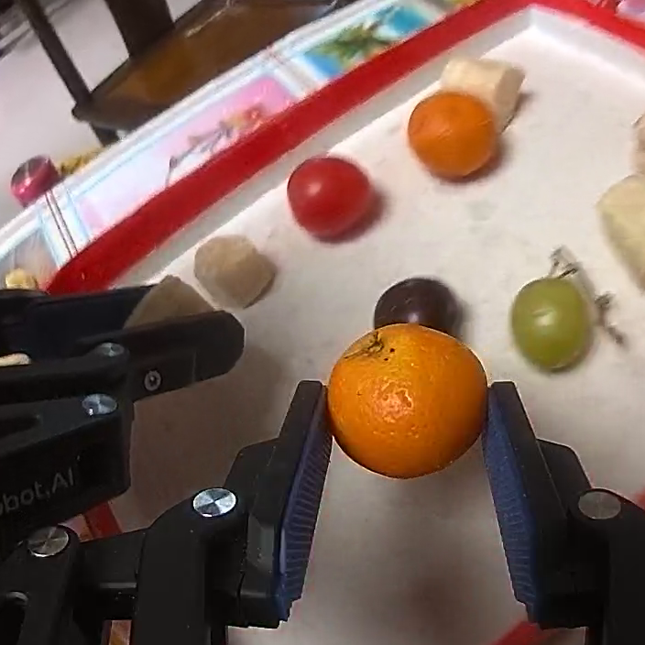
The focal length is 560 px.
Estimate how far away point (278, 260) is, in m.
0.214
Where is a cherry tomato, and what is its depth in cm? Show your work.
Location: (330, 195)
Opposite edges: (306, 160), (352, 229)
Size in the image = sqrt((352 - 306)**2 + (229 - 160)**2) = 83 px
Real size ~ 3.1 cm
Distance = focal length * real size / size in the image = 560 * 3.1 / 83 = 20.9 cm
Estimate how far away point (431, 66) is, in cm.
26.5
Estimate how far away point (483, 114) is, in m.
0.209
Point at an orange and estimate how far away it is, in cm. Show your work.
Location: (406, 393)
Opposite edges: (327, 401), (486, 401)
Size in the image = 486 - 327 = 159 px
Real size ~ 3.3 cm
Distance = focal length * real size / size in the image = 560 * 3.3 / 159 = 11.6 cm
